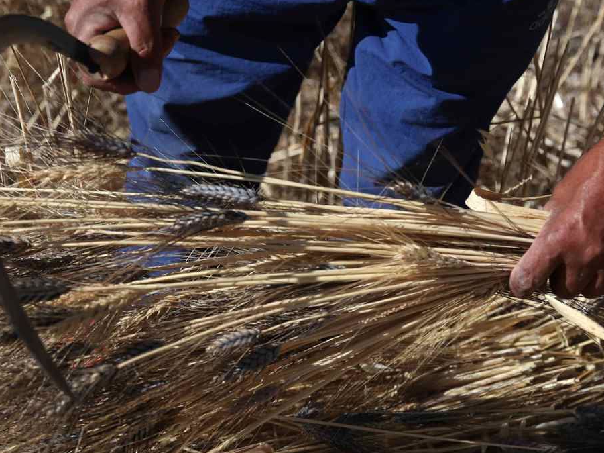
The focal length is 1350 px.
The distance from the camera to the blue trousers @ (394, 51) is 127.4 cm.
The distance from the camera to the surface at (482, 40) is 122.4 cm.
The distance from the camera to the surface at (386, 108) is 130.5 cm.
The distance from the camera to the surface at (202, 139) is 136.0 cm.
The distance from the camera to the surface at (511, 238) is 112.9 cm.
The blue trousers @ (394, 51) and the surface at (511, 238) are 24.3 cm apart.
